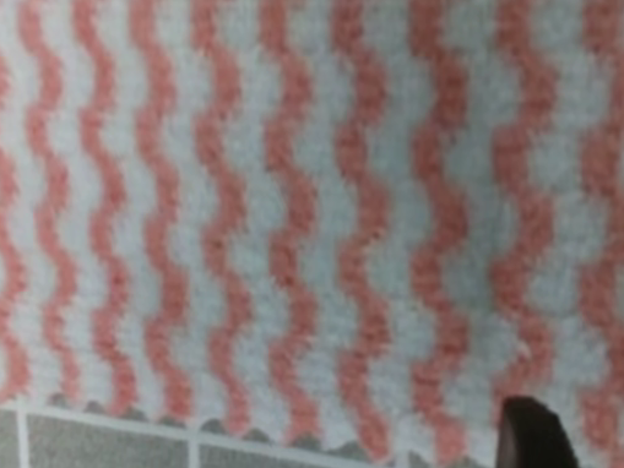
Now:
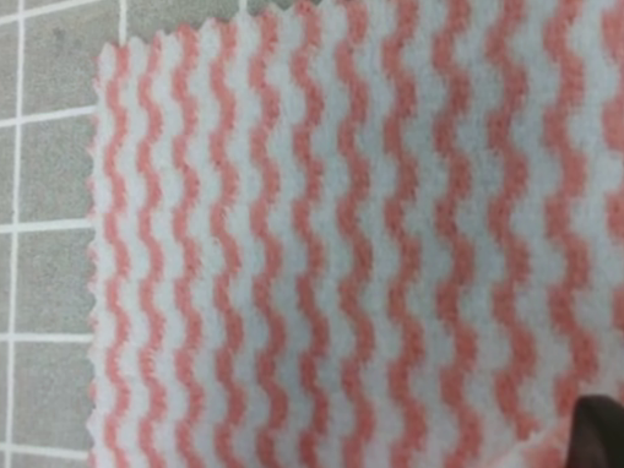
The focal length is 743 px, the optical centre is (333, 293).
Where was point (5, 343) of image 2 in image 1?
out of view
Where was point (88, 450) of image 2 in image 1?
out of view
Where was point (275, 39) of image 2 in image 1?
out of view
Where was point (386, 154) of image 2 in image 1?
out of view
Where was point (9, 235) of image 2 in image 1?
out of view
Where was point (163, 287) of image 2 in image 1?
out of view
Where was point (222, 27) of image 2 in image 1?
out of view
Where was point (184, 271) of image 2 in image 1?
out of view
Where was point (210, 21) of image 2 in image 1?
out of view
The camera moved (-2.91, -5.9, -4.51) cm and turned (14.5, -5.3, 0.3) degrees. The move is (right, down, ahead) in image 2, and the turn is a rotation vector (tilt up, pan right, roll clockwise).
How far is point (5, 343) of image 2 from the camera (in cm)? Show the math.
Match in image 1: out of view, so can't triangulate
Estimated depth ≈ 27.1 cm
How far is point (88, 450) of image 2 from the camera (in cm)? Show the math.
Match in image 1: out of view, so can't triangulate
Estimated depth ≈ 25.1 cm
